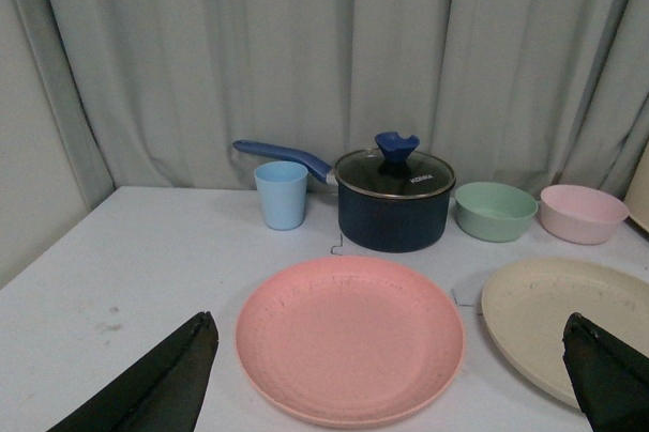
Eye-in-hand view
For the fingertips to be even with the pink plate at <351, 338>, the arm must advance 24.7 cm.
